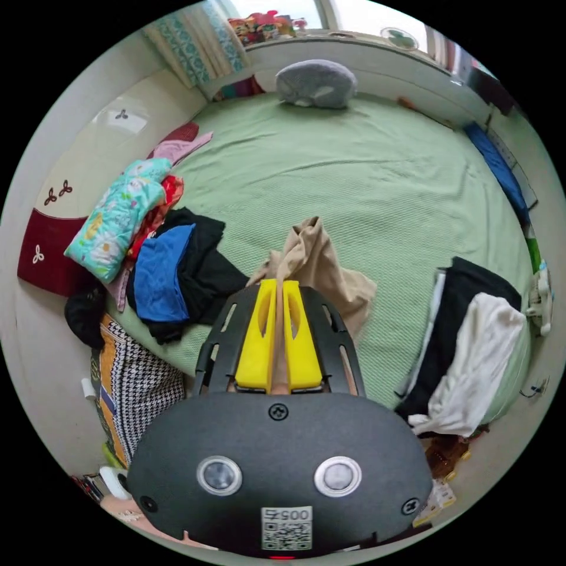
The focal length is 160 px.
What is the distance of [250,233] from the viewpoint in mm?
404

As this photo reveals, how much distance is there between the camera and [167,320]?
37.4 cm

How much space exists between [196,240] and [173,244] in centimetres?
7.7

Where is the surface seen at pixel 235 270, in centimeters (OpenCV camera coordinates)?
(-11.7, -3.9, 38.7)

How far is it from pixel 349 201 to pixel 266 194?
0.230 metres

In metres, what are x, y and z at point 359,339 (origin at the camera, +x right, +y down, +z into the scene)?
(0.157, 0.109, 0.306)

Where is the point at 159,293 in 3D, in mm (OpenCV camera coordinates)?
(-346, 20, 381)

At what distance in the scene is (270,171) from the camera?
0.444 metres

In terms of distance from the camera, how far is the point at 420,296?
289 millimetres

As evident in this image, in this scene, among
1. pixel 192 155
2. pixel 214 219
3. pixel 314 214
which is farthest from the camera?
pixel 192 155

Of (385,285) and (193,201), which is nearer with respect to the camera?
(385,285)

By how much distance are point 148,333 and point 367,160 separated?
0.929m

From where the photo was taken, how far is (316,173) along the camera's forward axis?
1.350 feet

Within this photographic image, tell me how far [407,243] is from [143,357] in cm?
103.9

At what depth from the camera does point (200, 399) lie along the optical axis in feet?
0.153

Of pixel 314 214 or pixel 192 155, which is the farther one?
pixel 192 155

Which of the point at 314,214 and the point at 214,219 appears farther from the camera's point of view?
the point at 214,219

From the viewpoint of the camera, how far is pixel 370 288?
0.991 ft

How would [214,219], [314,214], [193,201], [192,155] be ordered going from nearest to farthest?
1. [314,214]
2. [214,219]
3. [193,201]
4. [192,155]

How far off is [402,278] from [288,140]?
611 mm

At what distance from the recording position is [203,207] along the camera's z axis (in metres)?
0.473

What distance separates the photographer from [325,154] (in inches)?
16.89

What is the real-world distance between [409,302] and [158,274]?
64.2 centimetres
